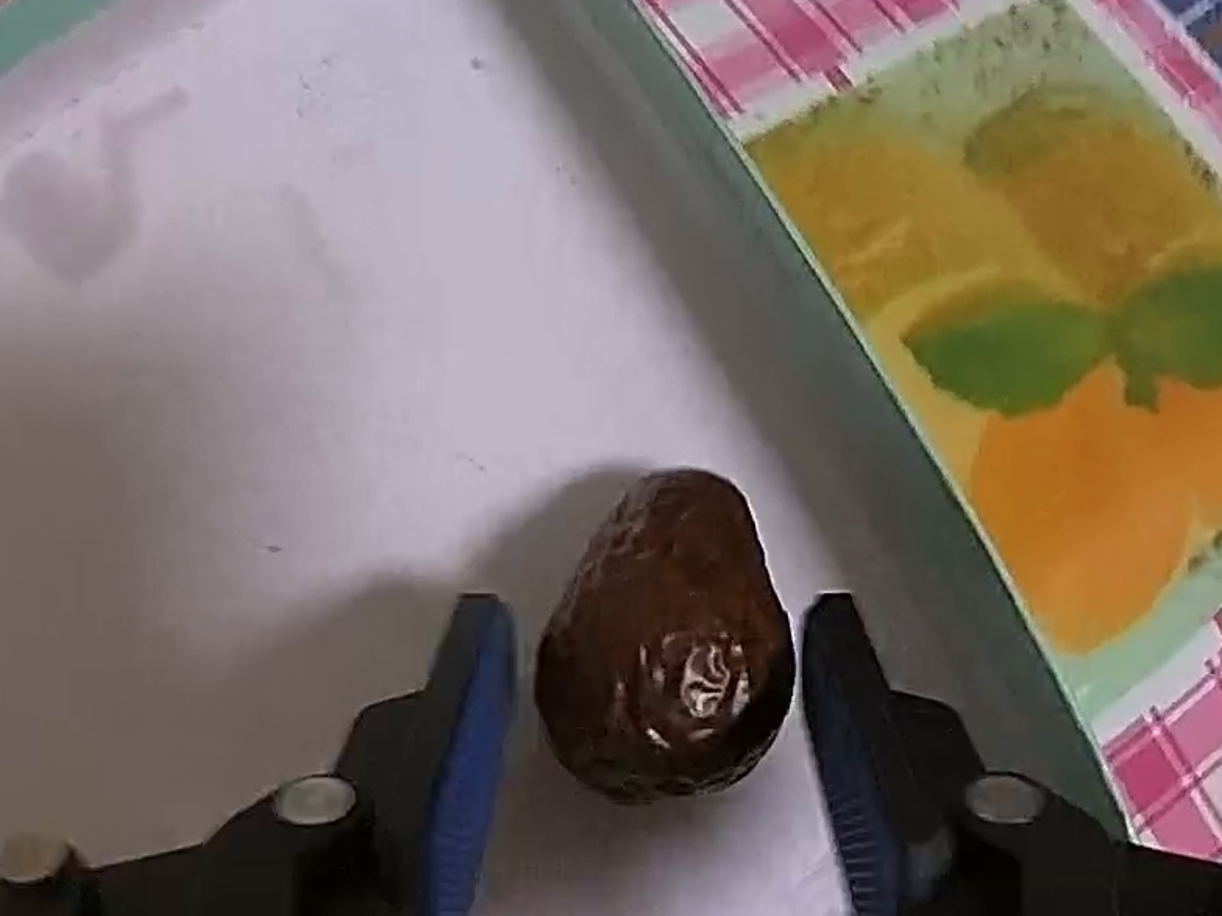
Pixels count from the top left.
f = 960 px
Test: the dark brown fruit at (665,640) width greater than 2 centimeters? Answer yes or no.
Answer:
Yes
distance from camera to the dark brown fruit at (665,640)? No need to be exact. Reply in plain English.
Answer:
Roughly 11 centimeters.
